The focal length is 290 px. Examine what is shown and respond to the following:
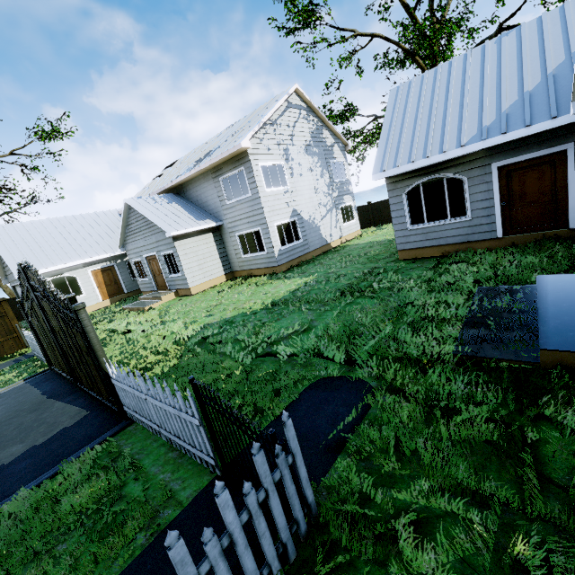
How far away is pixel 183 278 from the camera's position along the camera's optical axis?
15.2 meters

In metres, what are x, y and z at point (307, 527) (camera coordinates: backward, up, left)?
(-2.73, -2.28, -0.19)

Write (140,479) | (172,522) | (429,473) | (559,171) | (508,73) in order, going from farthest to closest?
(508,73), (559,171), (140,479), (172,522), (429,473)

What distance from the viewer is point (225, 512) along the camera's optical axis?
1992mm

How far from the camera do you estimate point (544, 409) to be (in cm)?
325

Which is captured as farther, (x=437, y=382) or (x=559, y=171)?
(x=559, y=171)

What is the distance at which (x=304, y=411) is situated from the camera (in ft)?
14.5

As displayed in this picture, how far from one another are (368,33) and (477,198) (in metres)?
14.0

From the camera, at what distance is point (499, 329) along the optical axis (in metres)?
4.62

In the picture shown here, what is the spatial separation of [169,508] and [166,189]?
17.9m

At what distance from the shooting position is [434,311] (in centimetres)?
592

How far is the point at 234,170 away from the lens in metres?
14.5

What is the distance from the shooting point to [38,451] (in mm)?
5340

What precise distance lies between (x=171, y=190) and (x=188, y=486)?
18.2m

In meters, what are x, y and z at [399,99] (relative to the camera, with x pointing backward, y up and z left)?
(-11.29, 7.39, -4.39)

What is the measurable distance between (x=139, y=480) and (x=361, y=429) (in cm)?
307

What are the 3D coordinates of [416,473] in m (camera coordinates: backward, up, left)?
(-2.98, -1.92, -1.33)

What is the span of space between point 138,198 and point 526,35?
1765 centimetres

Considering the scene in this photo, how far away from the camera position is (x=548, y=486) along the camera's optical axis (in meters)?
2.54

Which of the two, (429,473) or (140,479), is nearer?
(429,473)

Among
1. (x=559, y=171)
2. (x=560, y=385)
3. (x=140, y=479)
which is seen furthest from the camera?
(x=559, y=171)

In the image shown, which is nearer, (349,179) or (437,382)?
(437,382)

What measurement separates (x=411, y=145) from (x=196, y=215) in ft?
37.2
